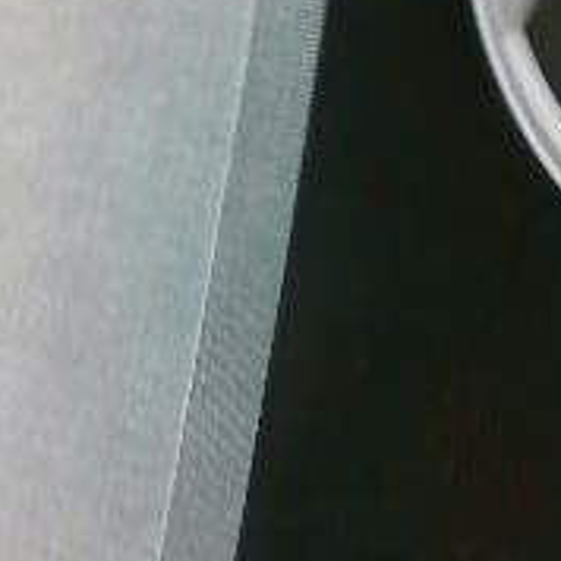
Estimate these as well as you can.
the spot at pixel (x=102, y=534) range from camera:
453 millimeters.
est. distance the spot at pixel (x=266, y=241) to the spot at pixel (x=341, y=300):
51 millimeters.
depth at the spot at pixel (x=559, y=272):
449 millimeters.
